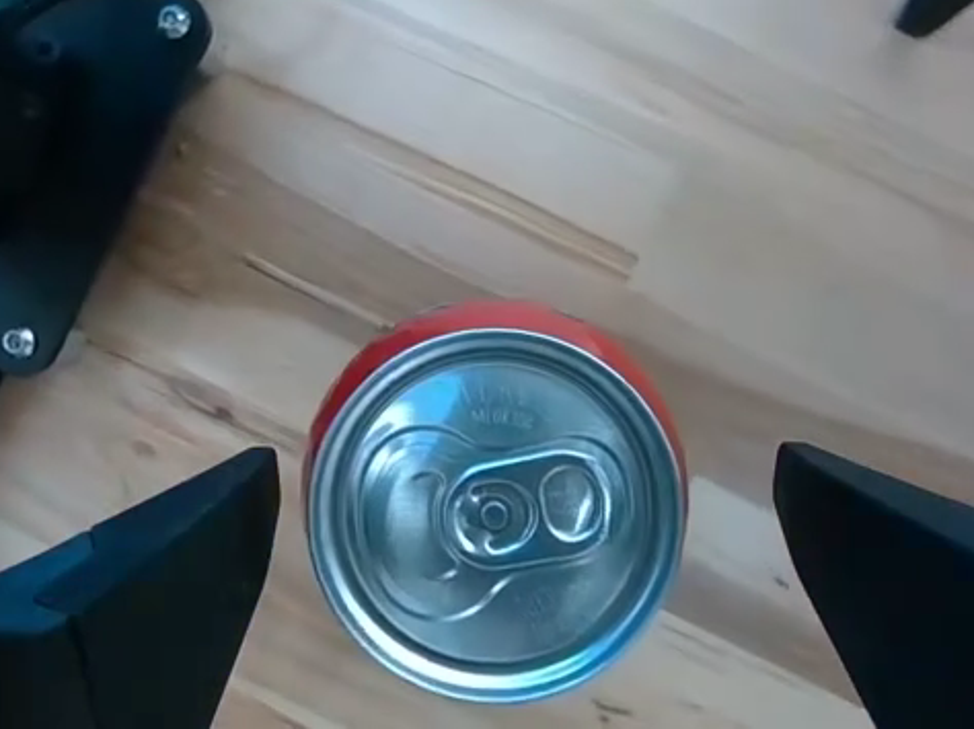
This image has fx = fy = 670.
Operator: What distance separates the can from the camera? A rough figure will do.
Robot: 0.11 metres
